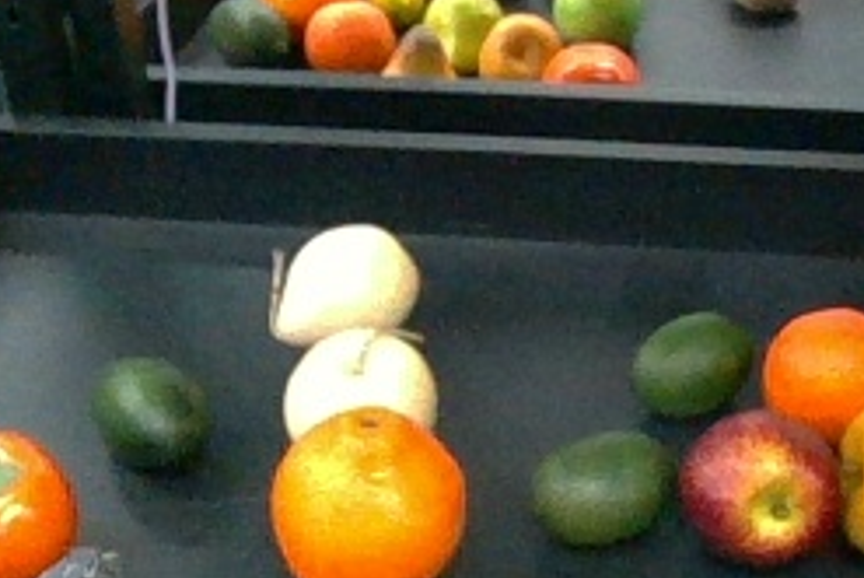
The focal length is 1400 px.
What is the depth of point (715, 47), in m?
1.384
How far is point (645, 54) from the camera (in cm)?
137.0
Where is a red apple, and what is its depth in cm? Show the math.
Pixel: (757, 485)
Endpoints: (725, 418), (796, 559)
Apparent span = √((796 − 725)² + (559 − 418)²) = 158 px
True span ≈ 8.1 cm
Depth = focal length × true span ÷ apparent span = 1400 × 8.1 ÷ 158 = 71.8 cm
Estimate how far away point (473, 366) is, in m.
0.901
